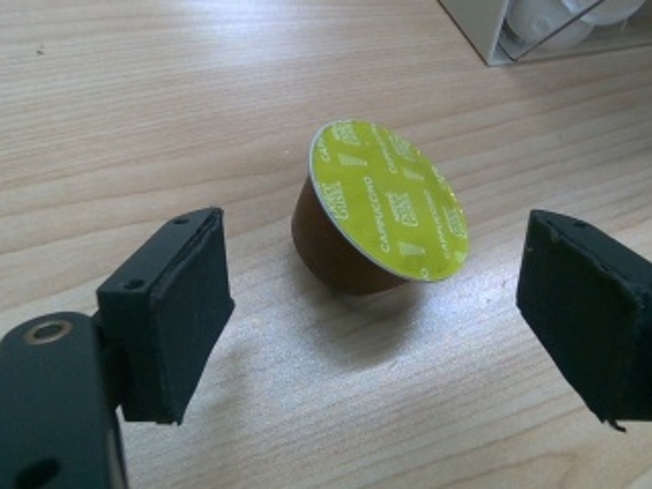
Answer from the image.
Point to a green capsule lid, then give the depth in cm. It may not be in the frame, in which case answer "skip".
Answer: (388, 202), 12 centimeters
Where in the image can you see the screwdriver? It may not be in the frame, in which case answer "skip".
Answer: skip
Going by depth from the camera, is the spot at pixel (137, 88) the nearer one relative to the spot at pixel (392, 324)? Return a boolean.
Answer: False
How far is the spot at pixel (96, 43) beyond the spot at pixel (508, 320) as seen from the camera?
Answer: 5 centimeters
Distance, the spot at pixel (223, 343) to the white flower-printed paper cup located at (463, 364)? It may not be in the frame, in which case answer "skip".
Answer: skip
